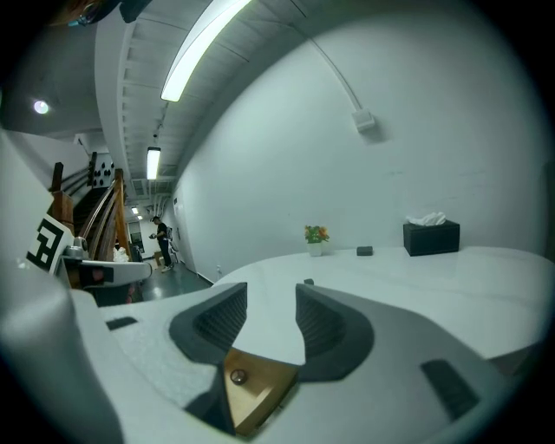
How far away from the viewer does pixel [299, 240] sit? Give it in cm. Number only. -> 77.2
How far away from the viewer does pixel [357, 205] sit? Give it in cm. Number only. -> 53.6
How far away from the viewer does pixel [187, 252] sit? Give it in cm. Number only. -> 268.9
